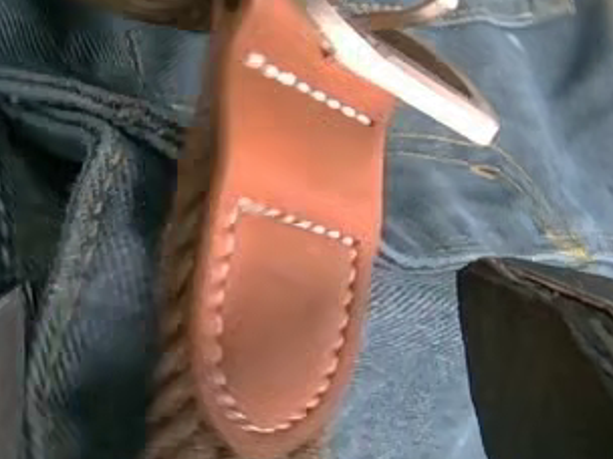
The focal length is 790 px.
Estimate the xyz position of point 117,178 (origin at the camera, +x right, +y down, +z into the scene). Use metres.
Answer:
(-0.024, -0.007, 0.100)

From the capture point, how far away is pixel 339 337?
0.105m

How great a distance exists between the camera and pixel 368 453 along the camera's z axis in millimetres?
138

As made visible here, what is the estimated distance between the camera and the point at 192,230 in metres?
0.095

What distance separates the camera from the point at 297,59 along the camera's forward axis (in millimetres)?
106

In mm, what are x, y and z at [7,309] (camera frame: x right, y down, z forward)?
(-35, 9, 89)

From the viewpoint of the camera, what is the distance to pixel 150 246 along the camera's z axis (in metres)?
0.099

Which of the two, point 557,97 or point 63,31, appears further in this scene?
point 557,97

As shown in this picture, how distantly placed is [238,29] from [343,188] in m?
0.026

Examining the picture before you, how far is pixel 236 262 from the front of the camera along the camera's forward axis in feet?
0.313

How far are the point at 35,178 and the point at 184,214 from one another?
27 millimetres

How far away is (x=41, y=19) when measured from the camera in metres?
0.113

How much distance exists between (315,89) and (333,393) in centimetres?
4.0

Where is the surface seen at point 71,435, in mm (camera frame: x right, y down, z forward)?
(-28, 25, 92)

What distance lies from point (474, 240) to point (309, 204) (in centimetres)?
7.7

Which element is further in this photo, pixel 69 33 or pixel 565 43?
pixel 565 43

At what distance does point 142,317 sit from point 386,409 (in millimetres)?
59

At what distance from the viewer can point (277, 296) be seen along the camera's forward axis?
3.90 inches

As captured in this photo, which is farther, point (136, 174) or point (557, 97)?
point (557, 97)

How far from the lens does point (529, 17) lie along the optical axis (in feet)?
0.807
